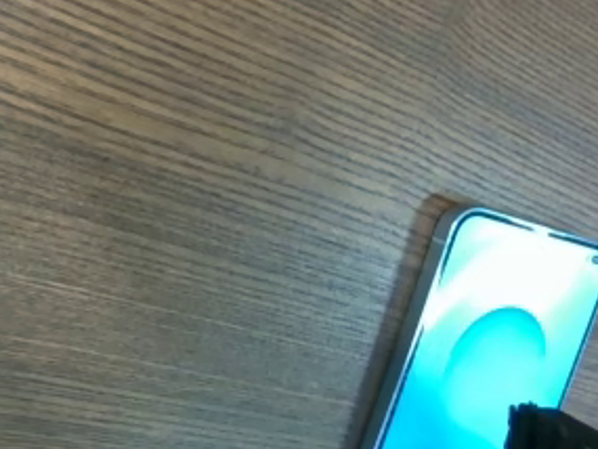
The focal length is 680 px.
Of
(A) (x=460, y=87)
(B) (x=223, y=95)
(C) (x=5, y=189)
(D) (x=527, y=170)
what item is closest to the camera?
(C) (x=5, y=189)

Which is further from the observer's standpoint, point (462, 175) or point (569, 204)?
point (569, 204)

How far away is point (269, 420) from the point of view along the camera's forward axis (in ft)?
0.652

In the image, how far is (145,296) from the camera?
0.171 meters

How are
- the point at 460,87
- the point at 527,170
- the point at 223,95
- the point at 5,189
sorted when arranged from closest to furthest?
the point at 5,189
the point at 223,95
the point at 460,87
the point at 527,170

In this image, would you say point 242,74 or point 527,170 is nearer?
point 242,74

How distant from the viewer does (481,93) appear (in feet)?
0.684

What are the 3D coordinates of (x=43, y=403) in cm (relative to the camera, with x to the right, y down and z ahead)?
(-6.4, 4.5, 16.4)

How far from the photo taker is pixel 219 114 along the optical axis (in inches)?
6.67

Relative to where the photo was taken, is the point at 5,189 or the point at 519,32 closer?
the point at 5,189

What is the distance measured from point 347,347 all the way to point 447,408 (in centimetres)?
4.1

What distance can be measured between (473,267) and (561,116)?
58 mm

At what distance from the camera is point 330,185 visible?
19.0cm

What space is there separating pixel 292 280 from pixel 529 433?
9.6 centimetres

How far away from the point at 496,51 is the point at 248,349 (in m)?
0.113

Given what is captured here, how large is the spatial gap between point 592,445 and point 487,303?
0.132 meters

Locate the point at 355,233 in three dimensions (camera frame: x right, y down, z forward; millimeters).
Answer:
(15, 3, 198)

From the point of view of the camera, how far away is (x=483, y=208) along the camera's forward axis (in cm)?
21.0

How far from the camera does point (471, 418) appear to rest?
22.7 centimetres

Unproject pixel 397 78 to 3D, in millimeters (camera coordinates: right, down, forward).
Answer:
(27, -41, 193)

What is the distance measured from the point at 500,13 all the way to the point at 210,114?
9.5cm

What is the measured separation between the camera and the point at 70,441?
0.170 meters

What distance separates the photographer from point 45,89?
5.79 inches
